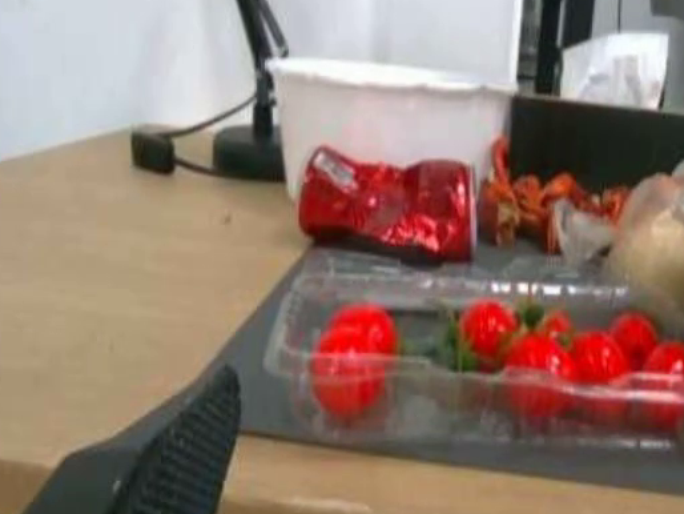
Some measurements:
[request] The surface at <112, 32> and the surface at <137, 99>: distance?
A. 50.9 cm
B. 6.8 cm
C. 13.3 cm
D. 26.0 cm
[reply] B
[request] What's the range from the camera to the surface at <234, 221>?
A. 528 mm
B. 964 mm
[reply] A
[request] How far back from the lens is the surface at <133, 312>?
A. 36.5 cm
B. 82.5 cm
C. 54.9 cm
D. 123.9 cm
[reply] A
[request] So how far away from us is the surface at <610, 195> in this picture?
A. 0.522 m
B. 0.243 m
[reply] A
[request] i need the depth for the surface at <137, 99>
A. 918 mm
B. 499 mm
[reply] A
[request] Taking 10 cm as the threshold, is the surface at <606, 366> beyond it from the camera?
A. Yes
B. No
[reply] A
